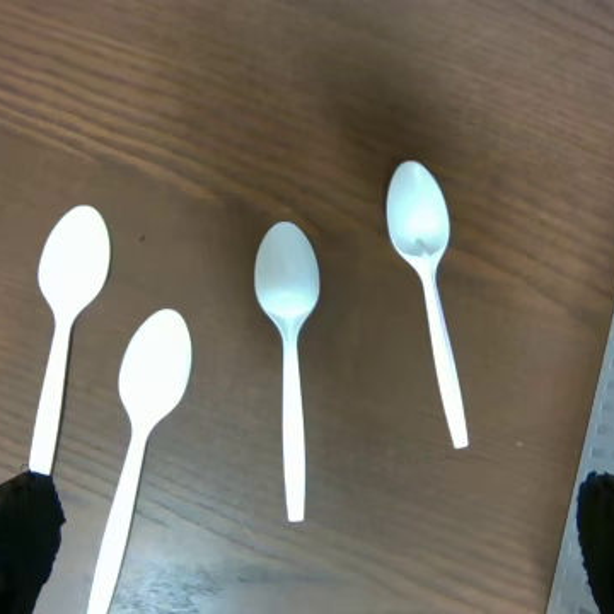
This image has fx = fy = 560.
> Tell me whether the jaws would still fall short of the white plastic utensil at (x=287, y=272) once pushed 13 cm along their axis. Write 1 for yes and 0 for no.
1
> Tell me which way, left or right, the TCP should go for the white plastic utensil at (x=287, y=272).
left
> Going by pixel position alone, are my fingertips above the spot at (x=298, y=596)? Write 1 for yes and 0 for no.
1
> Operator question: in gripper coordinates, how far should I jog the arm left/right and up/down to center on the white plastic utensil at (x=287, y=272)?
1.4 cm to the left / 5.0 cm down
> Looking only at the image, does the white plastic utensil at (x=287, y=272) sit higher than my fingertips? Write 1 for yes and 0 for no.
1
